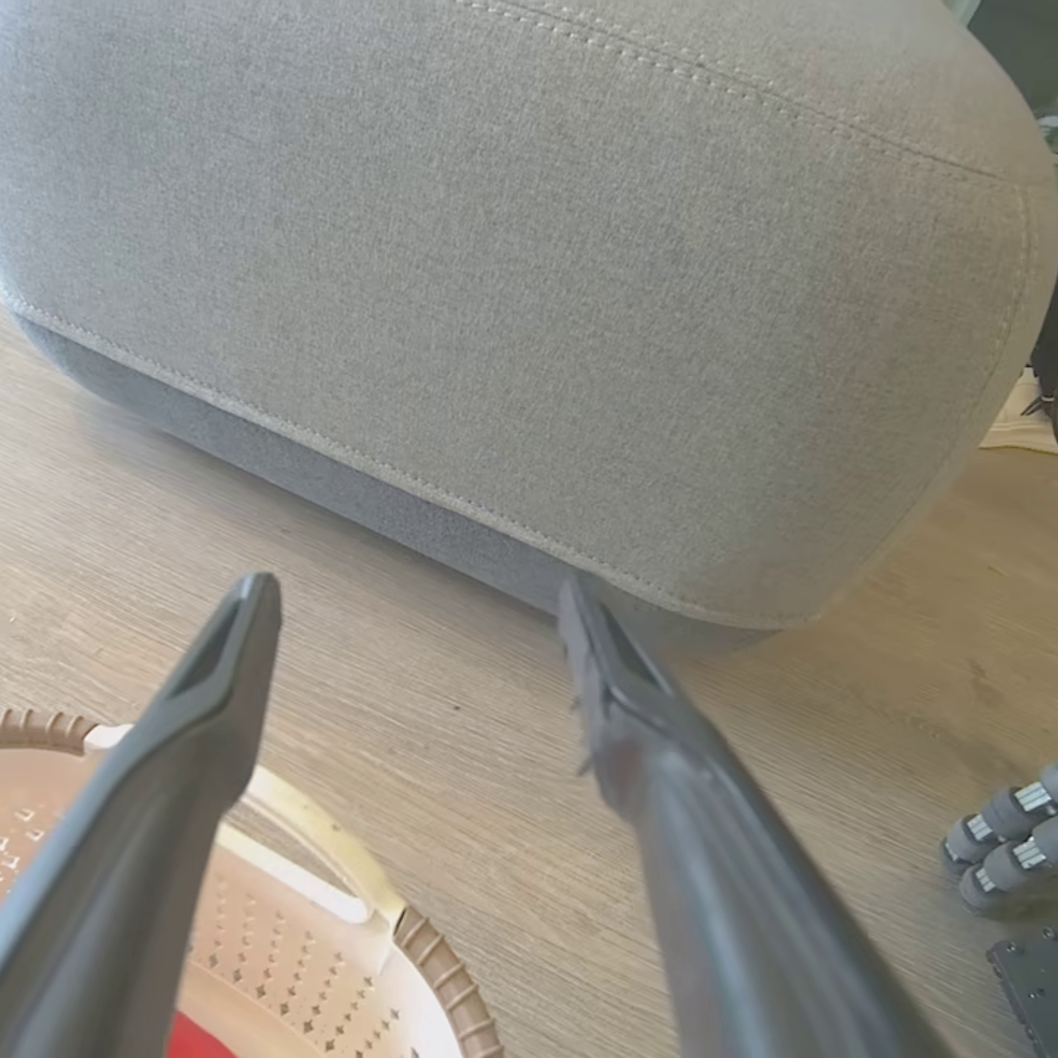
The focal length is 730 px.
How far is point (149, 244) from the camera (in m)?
0.376
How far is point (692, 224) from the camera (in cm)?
27.2
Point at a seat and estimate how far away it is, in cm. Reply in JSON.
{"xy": [506, 265], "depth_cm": 30.6}
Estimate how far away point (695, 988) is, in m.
0.065
